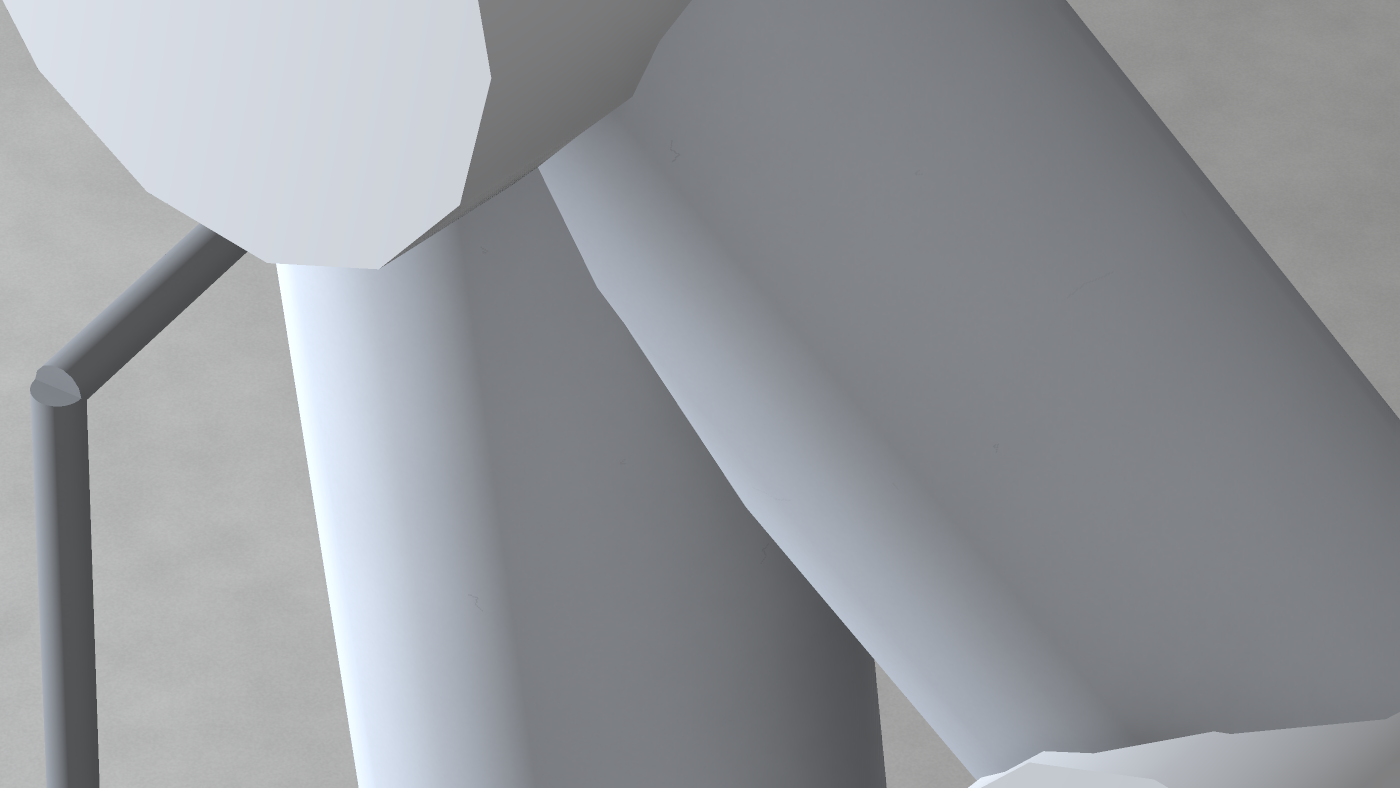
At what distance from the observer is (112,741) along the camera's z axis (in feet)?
4.43

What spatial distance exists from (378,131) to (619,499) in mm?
84

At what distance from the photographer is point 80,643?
1.11 meters

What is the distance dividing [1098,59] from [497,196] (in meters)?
0.09

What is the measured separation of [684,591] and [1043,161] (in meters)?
0.09

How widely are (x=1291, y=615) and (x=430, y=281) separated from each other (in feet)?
0.43

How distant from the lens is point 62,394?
1.08 metres

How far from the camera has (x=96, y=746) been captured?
1.14 m

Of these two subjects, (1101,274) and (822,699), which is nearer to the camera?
(1101,274)

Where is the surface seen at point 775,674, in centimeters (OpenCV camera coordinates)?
(1.1, 4.2, 84.1)

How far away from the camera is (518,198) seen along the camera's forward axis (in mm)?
786

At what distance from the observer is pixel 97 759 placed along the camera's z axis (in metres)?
1.14

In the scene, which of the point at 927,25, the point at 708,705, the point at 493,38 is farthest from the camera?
the point at 708,705

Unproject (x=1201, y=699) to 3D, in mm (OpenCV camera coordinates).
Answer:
(72, 44, 799)

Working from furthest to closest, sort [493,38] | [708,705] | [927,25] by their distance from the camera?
[708,705], [927,25], [493,38]

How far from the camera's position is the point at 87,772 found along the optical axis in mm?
1137

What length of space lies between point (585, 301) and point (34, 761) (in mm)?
577

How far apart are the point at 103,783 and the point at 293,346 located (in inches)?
20.39

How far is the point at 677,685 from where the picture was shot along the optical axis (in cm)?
83.2

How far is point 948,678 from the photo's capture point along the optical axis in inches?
31.97

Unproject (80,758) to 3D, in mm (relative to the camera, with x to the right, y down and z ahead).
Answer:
(-126, 74, 1133)

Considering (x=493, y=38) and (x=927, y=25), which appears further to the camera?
(x=927, y=25)
